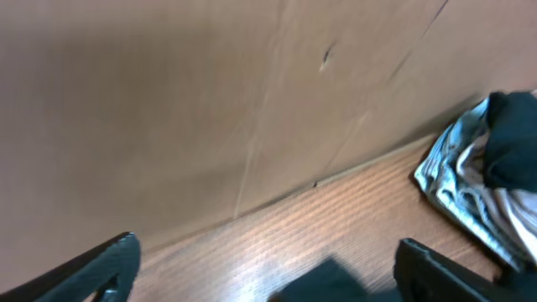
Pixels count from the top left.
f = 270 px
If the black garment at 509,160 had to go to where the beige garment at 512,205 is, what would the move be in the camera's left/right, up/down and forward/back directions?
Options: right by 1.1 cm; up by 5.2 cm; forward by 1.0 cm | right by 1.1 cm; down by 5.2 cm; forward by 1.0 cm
right by 1.1 cm; down by 5.2 cm; forward by 1.0 cm

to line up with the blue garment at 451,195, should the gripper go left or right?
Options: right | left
right

